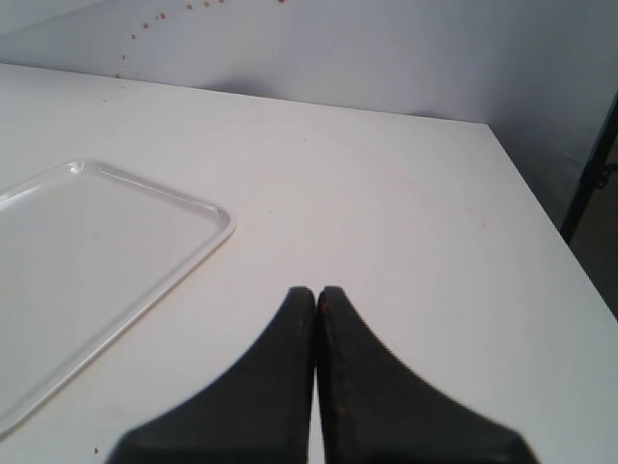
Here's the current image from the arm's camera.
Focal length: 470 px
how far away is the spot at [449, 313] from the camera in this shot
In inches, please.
15.0 in
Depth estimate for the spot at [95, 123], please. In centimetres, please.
58.4 cm
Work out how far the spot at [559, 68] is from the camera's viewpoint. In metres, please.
0.673 m
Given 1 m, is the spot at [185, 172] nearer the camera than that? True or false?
True
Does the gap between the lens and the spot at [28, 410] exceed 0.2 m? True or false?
True
